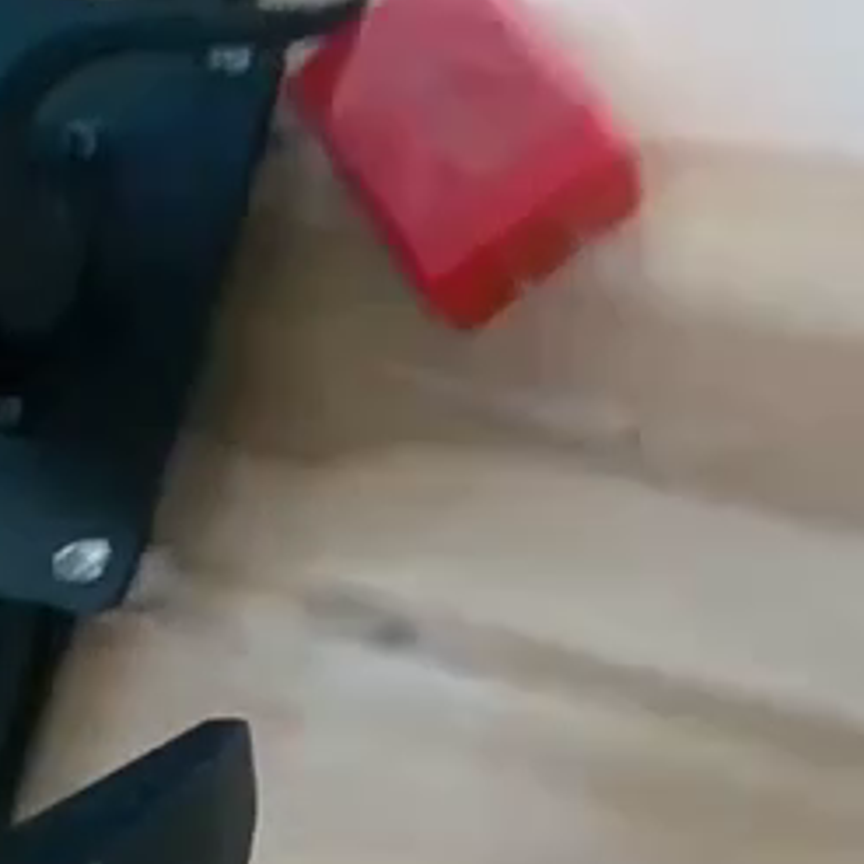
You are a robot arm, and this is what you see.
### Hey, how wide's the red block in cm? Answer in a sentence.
For the red block, the width is 5 cm.

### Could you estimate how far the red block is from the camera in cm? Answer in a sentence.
The red block lies at roughly 20 cm from the camera.

